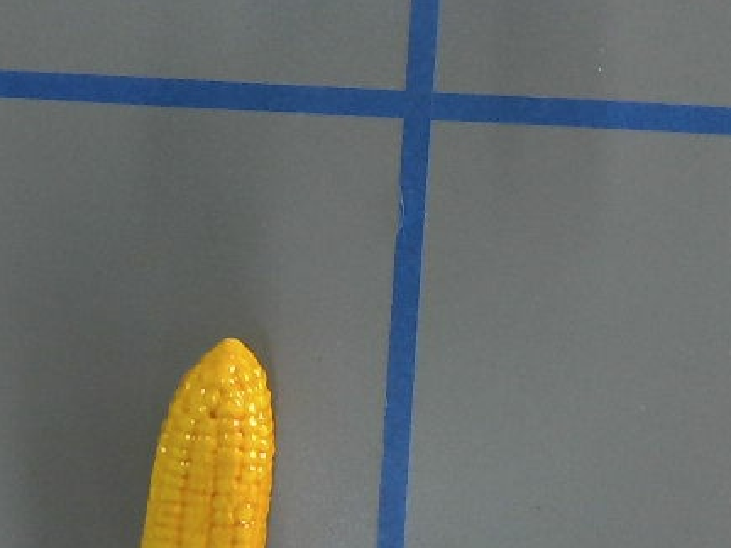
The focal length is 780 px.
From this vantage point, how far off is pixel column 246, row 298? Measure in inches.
Approx. 11.2 in
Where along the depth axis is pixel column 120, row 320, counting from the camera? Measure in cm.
Approx. 28.3 cm
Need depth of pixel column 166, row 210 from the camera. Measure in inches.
Approx. 11.0 in
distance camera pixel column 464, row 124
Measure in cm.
Approx. 28.2 cm
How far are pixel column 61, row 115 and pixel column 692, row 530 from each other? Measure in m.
Approx. 0.276 m
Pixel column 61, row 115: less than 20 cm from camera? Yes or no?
No
